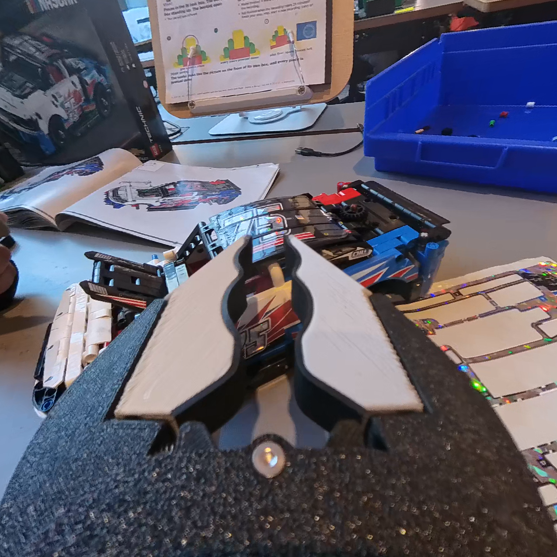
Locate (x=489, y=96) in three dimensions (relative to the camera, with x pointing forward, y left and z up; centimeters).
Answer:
(47.0, -33.4, 29.0)

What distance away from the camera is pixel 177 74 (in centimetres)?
50.6

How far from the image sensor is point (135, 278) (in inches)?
7.74

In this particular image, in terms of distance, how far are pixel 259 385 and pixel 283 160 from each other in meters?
0.366

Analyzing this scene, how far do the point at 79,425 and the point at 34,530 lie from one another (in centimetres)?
1.7

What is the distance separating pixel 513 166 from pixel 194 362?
0.346 metres

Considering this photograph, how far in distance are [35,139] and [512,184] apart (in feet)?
2.633

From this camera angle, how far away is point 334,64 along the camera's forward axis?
0.453m

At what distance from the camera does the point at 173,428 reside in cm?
6.3

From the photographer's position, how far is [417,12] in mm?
1234

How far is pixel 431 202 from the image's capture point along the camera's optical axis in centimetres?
31.5

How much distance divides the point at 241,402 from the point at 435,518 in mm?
46

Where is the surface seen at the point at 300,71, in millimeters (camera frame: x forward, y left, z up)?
(456, -33, 325)

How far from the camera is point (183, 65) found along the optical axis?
1.641ft

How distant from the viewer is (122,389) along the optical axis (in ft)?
0.220

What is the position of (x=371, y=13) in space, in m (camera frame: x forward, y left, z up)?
(1.310, -0.414, 1.196)

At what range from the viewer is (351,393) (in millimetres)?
68

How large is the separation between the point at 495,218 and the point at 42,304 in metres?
0.446
